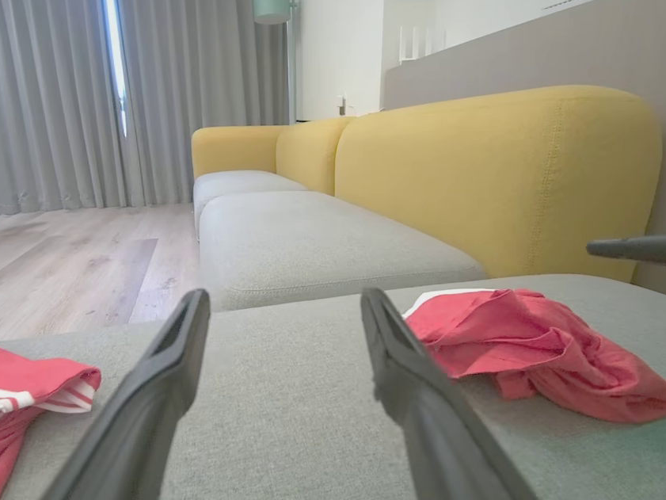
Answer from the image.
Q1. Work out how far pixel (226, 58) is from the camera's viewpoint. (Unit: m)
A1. Roughly 3.44 m.

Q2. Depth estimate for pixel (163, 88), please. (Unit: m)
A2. Roughly 3.32 m.

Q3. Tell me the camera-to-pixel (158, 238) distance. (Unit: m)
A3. Roughly 2.30 m.

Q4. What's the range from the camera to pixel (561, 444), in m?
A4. Roughly 0.28 m.

